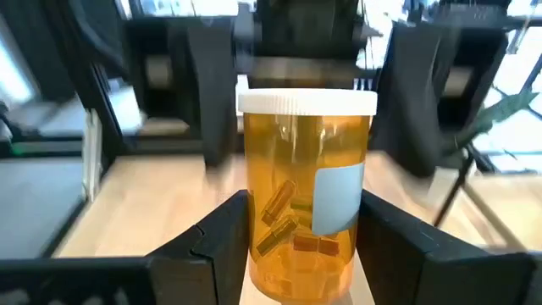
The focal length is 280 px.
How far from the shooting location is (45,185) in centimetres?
49.4

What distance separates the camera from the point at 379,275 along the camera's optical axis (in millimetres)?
79

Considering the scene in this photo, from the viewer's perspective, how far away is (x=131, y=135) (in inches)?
23.12

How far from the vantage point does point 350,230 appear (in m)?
0.090

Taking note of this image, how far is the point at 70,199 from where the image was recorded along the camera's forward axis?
0.467 meters

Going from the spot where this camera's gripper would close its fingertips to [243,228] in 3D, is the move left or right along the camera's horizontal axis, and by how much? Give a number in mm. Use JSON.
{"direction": "left", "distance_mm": 21}

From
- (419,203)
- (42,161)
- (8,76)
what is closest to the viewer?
(419,203)

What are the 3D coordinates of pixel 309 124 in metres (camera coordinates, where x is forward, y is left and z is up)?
(0.079, -0.010, 0.008)

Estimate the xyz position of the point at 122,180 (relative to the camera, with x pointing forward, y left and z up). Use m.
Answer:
(0.506, 0.285, -0.052)

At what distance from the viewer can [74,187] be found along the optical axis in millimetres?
489

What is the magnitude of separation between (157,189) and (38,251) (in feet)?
0.586

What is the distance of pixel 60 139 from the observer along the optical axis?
58.6 centimetres

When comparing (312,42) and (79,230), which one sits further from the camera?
(79,230)

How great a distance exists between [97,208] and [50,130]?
295mm

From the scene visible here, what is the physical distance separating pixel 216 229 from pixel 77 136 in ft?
2.201

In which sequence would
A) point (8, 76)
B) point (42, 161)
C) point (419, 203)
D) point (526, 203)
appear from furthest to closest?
point (8, 76)
point (42, 161)
point (419, 203)
point (526, 203)

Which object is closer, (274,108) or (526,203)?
(274,108)

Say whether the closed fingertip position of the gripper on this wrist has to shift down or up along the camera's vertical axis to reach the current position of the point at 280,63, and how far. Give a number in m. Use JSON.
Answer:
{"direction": "up", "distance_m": 0.063}

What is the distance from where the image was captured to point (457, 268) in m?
0.050

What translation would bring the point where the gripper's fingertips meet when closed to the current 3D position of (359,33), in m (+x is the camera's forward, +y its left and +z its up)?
(0.035, -0.033, 0.081)

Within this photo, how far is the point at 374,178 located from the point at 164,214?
378 mm

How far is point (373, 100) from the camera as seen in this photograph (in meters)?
0.085

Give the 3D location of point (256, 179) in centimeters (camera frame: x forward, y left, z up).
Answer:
(9.0, 0.6, -0.9)

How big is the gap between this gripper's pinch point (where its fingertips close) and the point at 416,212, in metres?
0.415

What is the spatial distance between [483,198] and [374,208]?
0.267m

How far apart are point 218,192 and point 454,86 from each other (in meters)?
0.409

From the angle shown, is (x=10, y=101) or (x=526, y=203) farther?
(x=10, y=101)
